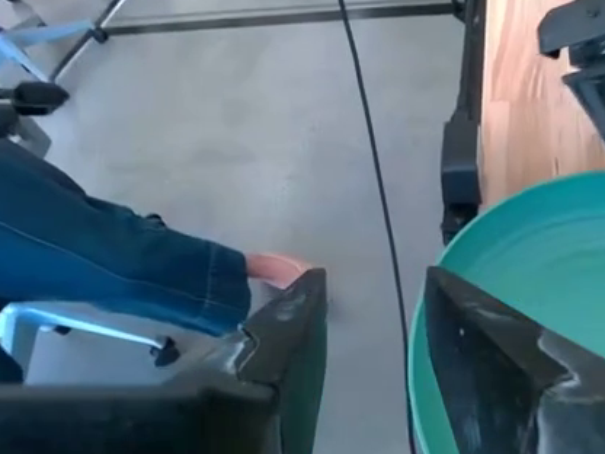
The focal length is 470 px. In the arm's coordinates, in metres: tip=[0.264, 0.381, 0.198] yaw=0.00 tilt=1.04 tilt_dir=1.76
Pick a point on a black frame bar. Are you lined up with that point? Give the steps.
Black frame bar: at (460, 168)
Where the gripper would land if lowered vertically: (456, 445)
Gap right in the picture ≈ 0.029 m
Gap up in the picture ≈ 0.158 m
Picture right, in the arm's axes = (cos(yaw), sin(yaw)) = (cos(0.00), sin(0.00)) = (1.000, 0.000)
Picture up, in the arm's axes = (-sin(yaw), cos(yaw)) = (0.000, 1.000)
Move = gap right · picture right + gap up · picture up = 0.029 · (1.000, 0.000) + 0.158 · (0.000, 1.000) = (0.029, 0.158) m
Target = tip + move = (0.264, 0.381) + (0.029, 0.158) = (0.293, 0.539) m
Length of the move = √(0.029² + 0.158²) = 0.161 m
Lined up (within 0.02 m)? 0.161 ≥ 0.02, so no
